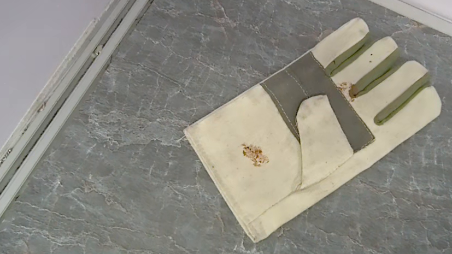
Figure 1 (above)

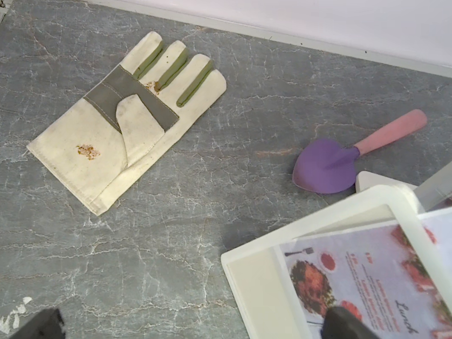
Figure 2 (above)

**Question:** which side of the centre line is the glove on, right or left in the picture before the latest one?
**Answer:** right

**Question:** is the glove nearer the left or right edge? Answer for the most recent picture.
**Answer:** left

